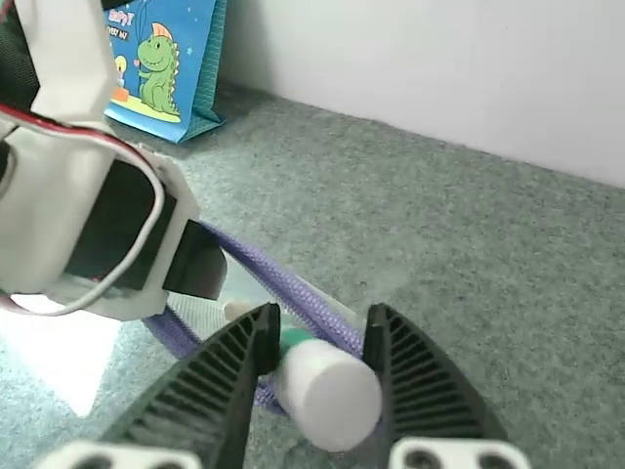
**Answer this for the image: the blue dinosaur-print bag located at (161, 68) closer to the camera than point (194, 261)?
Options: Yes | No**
No

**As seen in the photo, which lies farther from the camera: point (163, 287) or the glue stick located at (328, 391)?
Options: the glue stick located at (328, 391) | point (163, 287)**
point (163, 287)

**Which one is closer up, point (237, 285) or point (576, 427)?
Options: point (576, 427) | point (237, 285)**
point (576, 427)

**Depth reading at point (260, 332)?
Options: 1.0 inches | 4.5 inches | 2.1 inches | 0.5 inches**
4.5 inches

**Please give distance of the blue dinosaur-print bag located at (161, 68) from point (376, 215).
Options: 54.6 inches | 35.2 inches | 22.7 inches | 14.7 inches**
14.7 inches

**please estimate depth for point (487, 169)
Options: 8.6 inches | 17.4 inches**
17.4 inches

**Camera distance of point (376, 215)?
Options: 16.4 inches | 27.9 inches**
16.4 inches

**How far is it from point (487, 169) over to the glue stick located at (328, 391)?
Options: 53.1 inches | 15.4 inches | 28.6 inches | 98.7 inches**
15.4 inches

